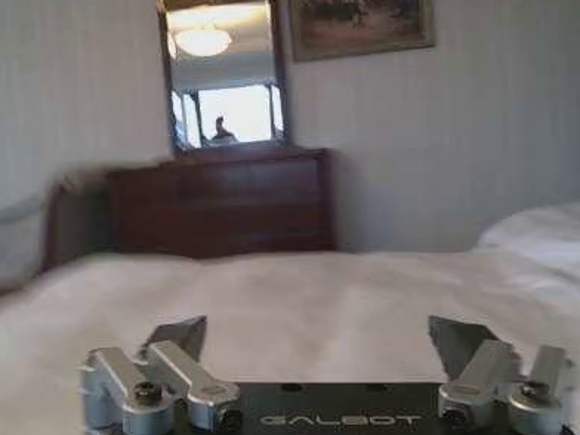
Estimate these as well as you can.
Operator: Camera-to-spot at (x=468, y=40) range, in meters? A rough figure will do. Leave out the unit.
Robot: 3.1
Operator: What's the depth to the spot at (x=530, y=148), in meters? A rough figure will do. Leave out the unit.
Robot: 3.1
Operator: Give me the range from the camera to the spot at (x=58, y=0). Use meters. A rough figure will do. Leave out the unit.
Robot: 3.3
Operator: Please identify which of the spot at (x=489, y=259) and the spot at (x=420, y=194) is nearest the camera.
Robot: spot at (x=489, y=259)
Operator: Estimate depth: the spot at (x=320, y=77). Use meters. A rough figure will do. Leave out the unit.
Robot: 3.2
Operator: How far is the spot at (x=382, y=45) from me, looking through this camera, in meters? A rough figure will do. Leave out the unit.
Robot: 3.2
